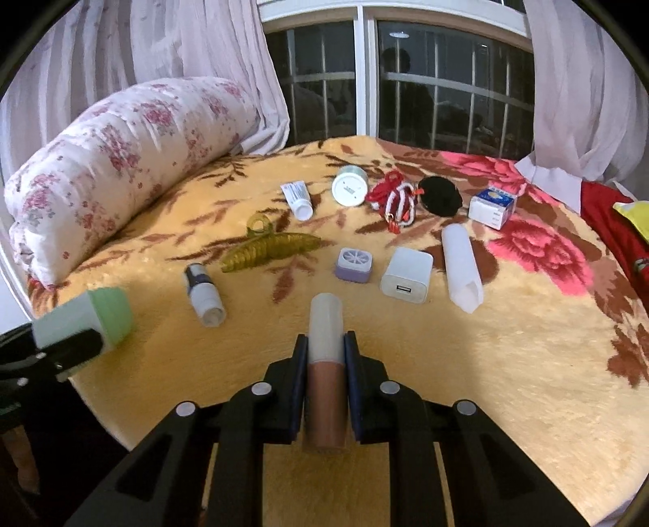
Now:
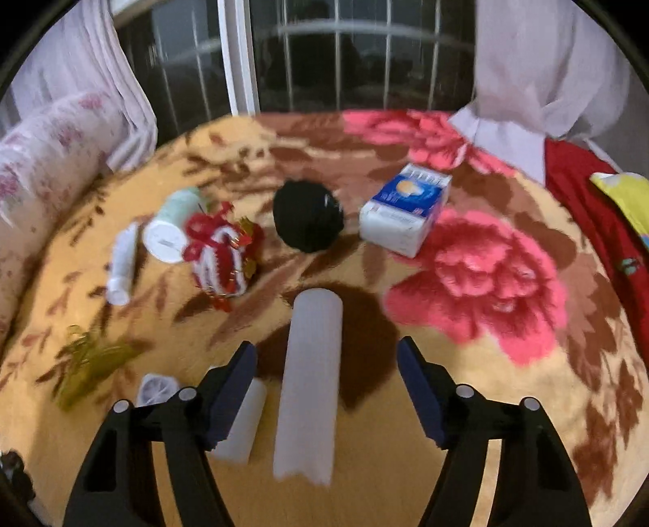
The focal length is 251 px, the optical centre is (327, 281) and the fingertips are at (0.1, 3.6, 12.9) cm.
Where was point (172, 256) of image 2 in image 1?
[349, 200]
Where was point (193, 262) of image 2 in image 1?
[372, 203]
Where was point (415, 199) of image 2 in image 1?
[499, 200]
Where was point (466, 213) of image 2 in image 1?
[526, 219]
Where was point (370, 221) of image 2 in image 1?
[476, 205]
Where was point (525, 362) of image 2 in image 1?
[568, 294]
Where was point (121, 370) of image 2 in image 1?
[300, 255]
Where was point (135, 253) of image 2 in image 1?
[309, 195]
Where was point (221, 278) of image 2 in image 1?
[403, 208]
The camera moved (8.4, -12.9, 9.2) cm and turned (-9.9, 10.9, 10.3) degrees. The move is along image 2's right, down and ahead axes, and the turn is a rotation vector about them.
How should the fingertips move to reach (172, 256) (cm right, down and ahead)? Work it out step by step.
In image 1: (349, 200)
Lens distortion: too large to triangulate
Depth ~ 18.8 cm
Right of the camera ~ -13.6 cm
Down from the camera ~ -2.2 cm
From the fingertips = (right, down, depth) - fingertips = (-13.6, -2.2, 18.8) - (0.1, 3.6, 12.9) = (-13.7, -5.8, 5.9) cm
Between the fingers? no
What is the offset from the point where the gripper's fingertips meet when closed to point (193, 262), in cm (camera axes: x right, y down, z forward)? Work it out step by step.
In image 1: (372, 203)
Lens distortion: too large to triangulate
Depth ~ 17.5 cm
Right of the camera ~ -10.4 cm
Down from the camera ~ -1.5 cm
From the fingertips = (right, down, depth) - fingertips = (-10.4, -1.5, 17.5) - (0.1, 3.6, 12.9) = (-10.5, -5.1, 4.6) cm
Between the fingers? no
